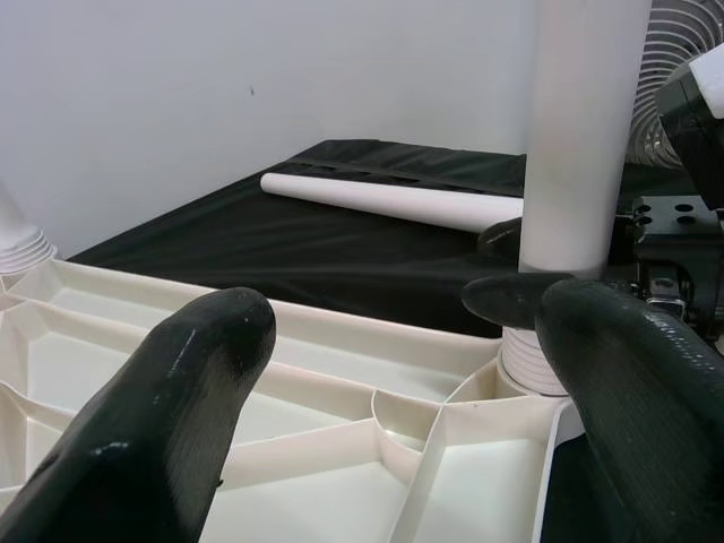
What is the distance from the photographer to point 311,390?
273 mm

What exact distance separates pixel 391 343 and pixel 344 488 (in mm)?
89

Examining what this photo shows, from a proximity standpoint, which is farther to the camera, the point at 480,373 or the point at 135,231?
the point at 135,231

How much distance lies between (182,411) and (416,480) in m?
0.18

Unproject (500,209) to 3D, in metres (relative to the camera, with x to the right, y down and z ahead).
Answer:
(0.118, -0.051, 0.409)

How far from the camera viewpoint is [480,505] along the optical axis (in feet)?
0.68

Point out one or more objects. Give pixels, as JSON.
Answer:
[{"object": "fan grille", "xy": [679, 46]}]

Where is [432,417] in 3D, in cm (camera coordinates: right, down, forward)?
(3.4, 7.8, 23.9)

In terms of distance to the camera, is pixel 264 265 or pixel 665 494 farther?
pixel 264 265

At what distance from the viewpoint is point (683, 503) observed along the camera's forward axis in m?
0.06

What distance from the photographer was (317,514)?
0.23 meters

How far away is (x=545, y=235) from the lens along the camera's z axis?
0.20 metres

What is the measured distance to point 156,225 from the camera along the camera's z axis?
535mm

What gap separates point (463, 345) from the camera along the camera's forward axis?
0.892ft

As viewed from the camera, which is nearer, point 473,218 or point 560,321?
point 560,321

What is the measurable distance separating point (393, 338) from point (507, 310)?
0.10m

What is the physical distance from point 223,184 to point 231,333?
59.0cm

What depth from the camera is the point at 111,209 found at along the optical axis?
514mm
